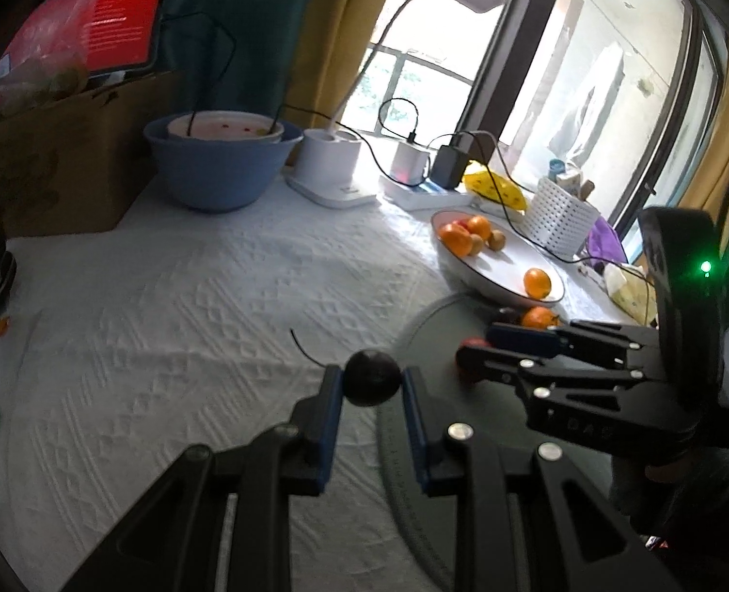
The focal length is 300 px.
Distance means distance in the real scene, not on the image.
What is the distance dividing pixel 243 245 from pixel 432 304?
170 mm

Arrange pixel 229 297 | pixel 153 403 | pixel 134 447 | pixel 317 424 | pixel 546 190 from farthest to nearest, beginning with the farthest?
1. pixel 546 190
2. pixel 229 297
3. pixel 153 403
4. pixel 134 447
5. pixel 317 424

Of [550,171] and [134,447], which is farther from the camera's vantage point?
[550,171]

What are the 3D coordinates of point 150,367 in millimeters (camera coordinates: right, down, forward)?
(-123, 41, 135)

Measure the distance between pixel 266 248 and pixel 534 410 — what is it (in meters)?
0.228

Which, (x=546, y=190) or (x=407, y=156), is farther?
(x=546, y=190)

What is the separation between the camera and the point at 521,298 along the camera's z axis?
243 millimetres

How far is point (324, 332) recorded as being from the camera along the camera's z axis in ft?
0.649

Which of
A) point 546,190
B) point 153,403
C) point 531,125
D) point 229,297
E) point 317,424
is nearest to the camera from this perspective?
point 317,424

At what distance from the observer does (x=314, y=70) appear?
0.956ft

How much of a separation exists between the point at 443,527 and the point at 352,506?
0.050 meters

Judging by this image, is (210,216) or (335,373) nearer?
(335,373)

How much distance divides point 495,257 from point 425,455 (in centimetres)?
32.8

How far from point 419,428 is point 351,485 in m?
0.080

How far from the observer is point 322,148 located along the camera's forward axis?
31.9 centimetres

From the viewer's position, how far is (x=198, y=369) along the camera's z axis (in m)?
0.147

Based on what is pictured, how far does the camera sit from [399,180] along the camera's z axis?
403 millimetres

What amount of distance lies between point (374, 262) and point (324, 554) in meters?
0.234

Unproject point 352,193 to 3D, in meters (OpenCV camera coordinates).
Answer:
(-0.016, -0.129, 0.358)

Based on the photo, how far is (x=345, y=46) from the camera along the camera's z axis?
269mm

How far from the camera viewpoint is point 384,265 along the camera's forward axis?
277mm

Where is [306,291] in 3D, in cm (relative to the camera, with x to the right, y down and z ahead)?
(-4.3, -0.4, 22.1)

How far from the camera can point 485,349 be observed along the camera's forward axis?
160 millimetres
